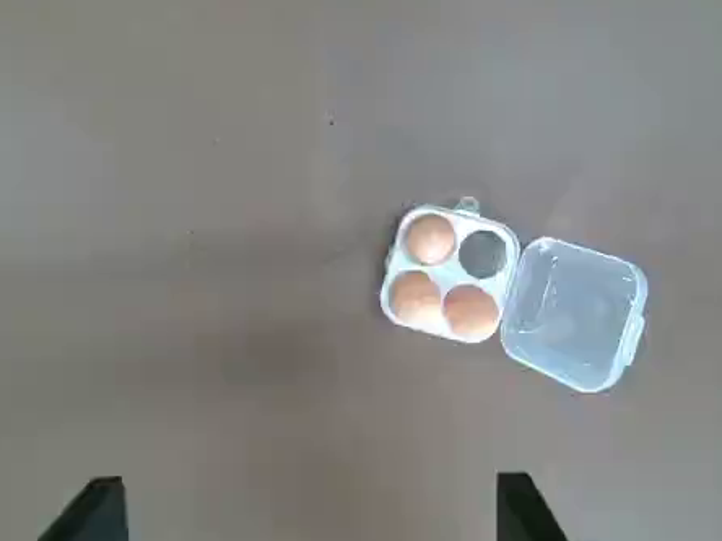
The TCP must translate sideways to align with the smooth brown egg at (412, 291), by 5.7 cm to the right.
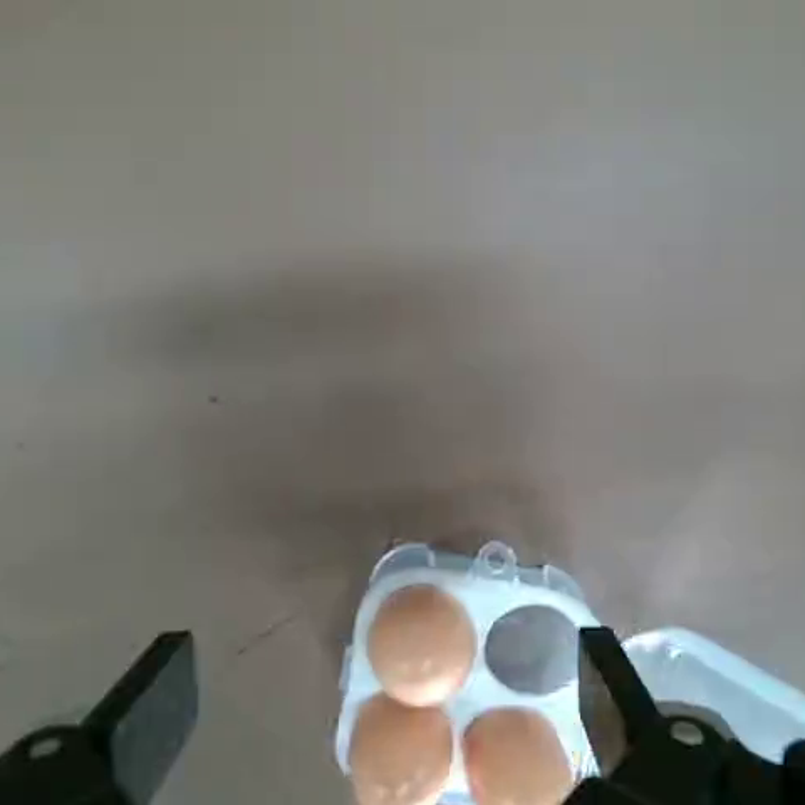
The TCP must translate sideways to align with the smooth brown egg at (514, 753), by 4.2 cm to the right.
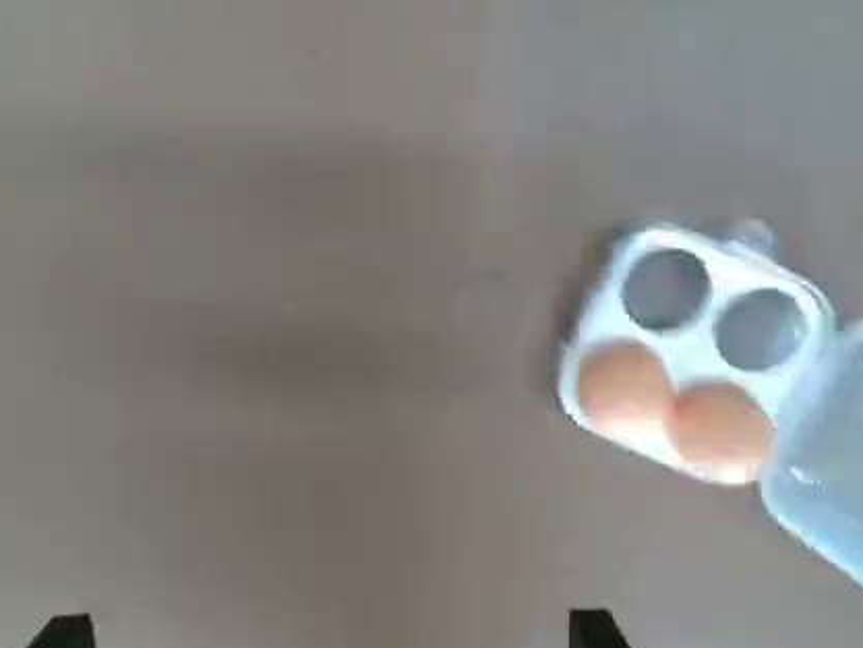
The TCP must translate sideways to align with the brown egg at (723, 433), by 16.2 cm to the right.
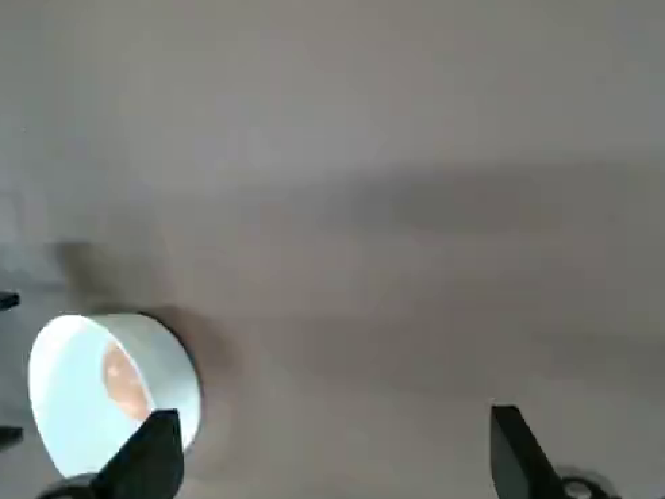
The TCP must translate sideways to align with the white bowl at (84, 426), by 20.0 cm to the left.
